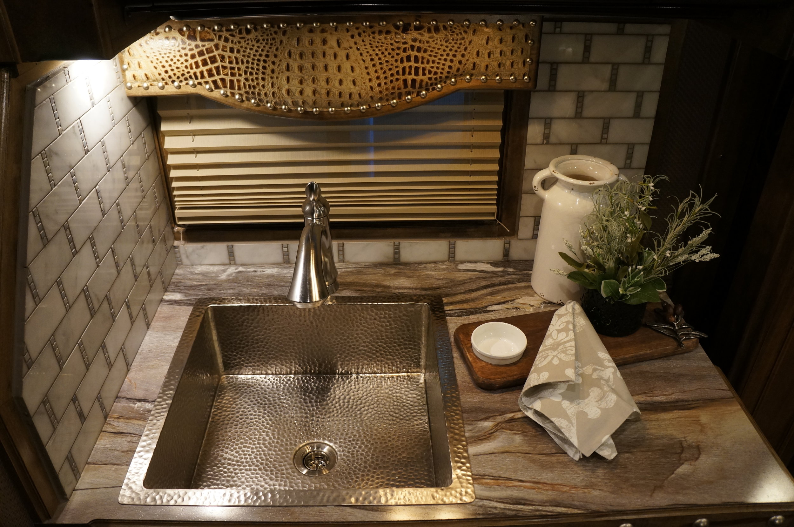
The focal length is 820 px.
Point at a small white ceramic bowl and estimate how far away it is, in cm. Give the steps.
Position in the image: (499, 343)
Opposite edges: (472, 340), (526, 346)
Span in the image = sqrt((526 - 472)**2 + (346 - 340)**2) = 54 px
Physical span ~ 10.4 cm
Distance = focal length * physical span / span in the image = 820 * 10.4 / 54 = 157.9 cm
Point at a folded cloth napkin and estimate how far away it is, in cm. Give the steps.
Position in the image: (577, 387)
Opposite edges: (560, 309), (591, 453)
Span in the image = sqrt((591 - 560)**2 + (453 - 309)**2) = 147 px
Physical span ~ 24.9 cm
Distance = focal length * physical span / span in the image = 820 * 24.9 / 147 = 138.9 cm
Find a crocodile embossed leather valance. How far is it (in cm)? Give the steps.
Position in the image: (333, 62)
Opposite edges: (124, 68), (537, 56)
Span in the image = sqrt((537 - 124)**2 + (68 - 56)**2) = 413 px
Physical span ~ 79.5 cm
Distance = focal length * physical span / span in the image = 820 * 79.5 / 413 = 157.8 cm
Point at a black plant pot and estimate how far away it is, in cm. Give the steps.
Position in the image: (612, 314)
Opposite edges: (582, 303), (641, 325)
Span in the image = sqrt((641 - 582)**2 + (325 - 303)**2) = 63 px
Physical span ~ 11.9 cm
Distance = focal length * physical span / span in the image = 820 * 11.9 / 63 = 154.9 cm
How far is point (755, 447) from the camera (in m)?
1.380
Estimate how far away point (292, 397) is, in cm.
166.5
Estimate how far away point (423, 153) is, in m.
1.729
